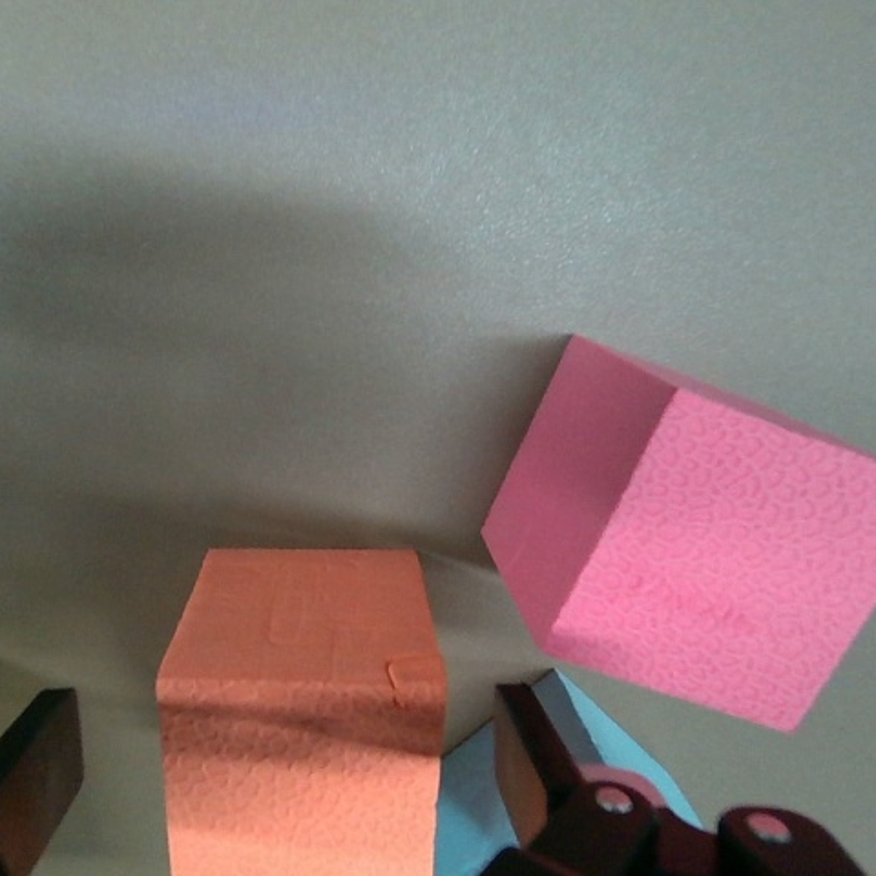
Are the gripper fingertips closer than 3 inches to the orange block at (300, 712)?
yes
